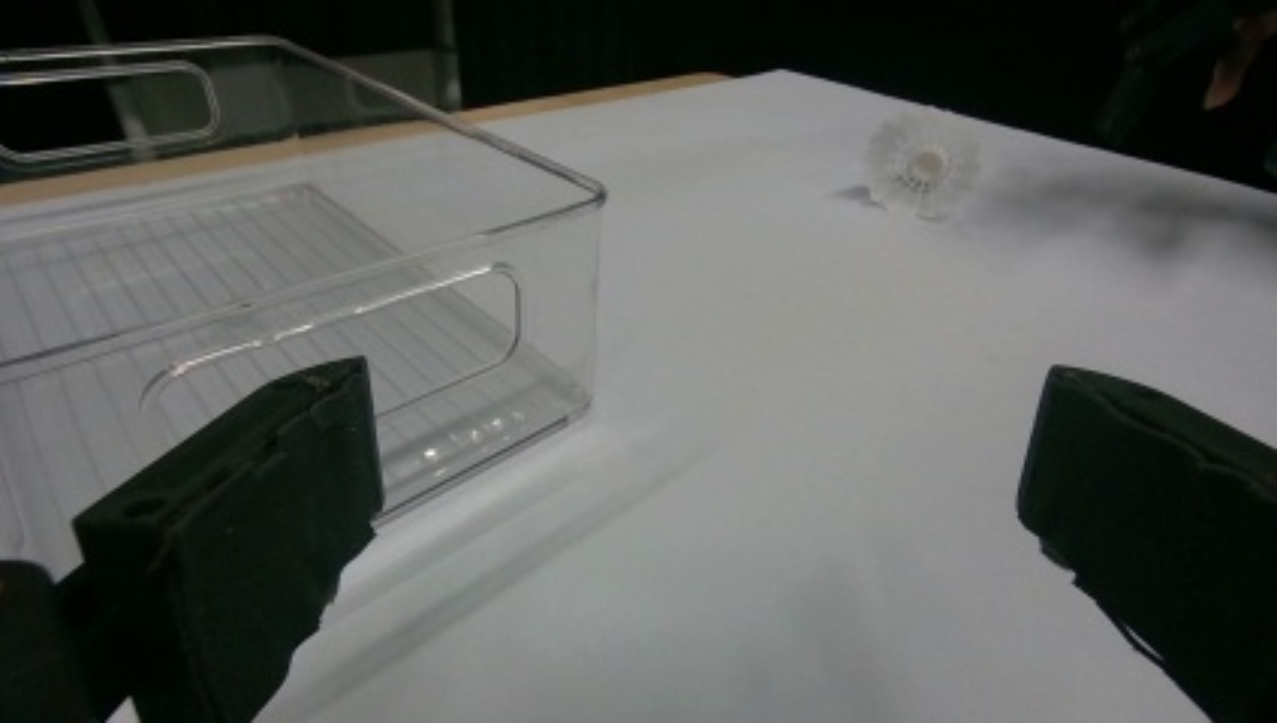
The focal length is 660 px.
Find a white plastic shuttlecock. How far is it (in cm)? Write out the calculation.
Position in the image: (923, 149)
Endpoints: (868, 164), (977, 164)
Size in the image = 977 − 868 = 109 px
Physical size ≈ 6.2 cm
Distance = focal length × physical size / size in the image = 660 × 6.2 / 109 = 37.5 cm
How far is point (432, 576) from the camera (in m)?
0.171
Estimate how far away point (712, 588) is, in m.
0.173
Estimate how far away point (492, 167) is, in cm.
21.8
